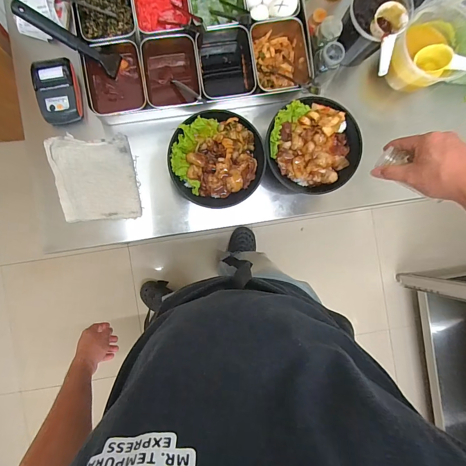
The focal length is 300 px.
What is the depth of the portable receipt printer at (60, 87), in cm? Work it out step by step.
Edges: (49, 59), (65, 124)
True size ~ 13.0 cm
Size in the image = sqrt((65 - 49)**2 + (124 - 59)**2) = 67 px
Distance = focal length * true size / size in the image = 300 * 13.0 / 67 = 58.2 cm
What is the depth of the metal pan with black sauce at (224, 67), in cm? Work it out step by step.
Edges: (221, 28), (230, 97)
True size ~ 13.9 cm
Size in the image = sqrt((230 - 221)**2 + (97 - 28)**2) = 70 px
Distance = focal length * true size / size in the image = 300 * 13.9 / 70 = 59.6 cm
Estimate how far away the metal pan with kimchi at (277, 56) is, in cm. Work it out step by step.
Edges: (275, 20), (286, 90)
True size ~ 14.0 cm
Size in the image = sqrt((286 - 275)**2 + (90 - 20)**2) = 71 px
Distance = focal length * true size / size in the image = 300 * 14.0 / 71 = 59.2 cm
